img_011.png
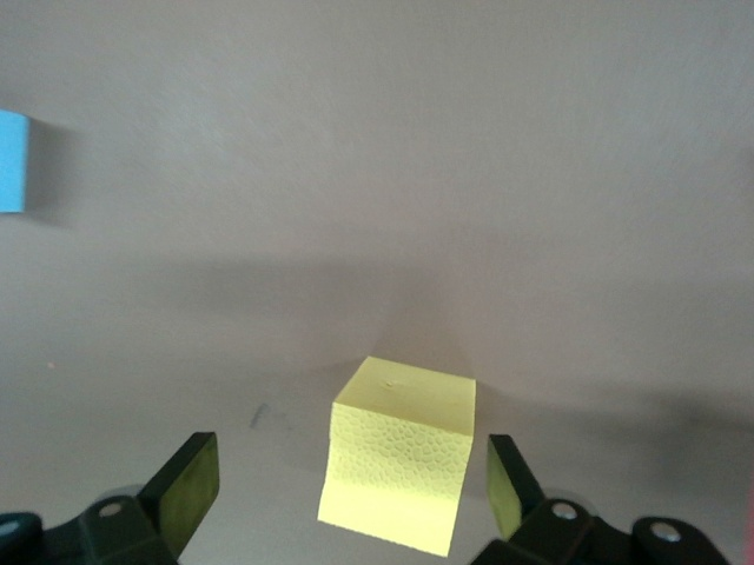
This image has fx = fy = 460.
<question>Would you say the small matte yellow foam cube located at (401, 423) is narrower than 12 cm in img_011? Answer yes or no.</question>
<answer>Yes.</answer>
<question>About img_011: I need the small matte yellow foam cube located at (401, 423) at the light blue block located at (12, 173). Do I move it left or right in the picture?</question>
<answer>Left.</answer>
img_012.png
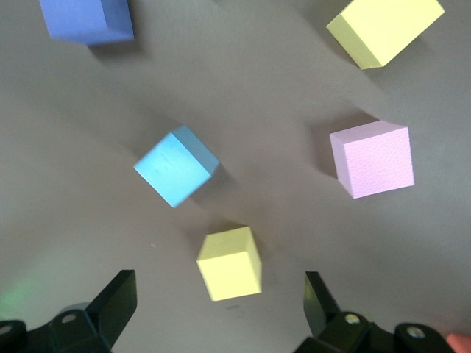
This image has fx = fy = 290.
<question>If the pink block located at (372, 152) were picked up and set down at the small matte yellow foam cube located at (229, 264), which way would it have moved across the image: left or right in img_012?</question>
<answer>Left.</answer>
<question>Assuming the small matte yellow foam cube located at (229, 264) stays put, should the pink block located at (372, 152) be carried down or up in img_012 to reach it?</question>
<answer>Down.</answer>
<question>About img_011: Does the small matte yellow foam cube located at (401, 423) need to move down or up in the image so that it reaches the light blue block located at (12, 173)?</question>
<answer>Up.</answer>
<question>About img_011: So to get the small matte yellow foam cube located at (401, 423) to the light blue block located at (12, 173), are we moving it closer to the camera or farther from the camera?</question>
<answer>Farther.</answer>
